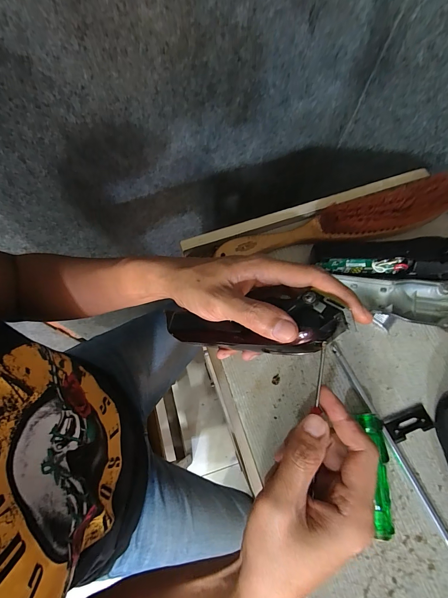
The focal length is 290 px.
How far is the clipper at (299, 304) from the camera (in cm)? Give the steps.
Opposite edges: (166, 319), (346, 319)
True span ≈ 15.8 cm
Span in the image = 346 − 166 = 180 px
Distance from the camera = focal length × true span ÷ span in the image = 290 × 15.8 ÷ 180 = 25.5 cm
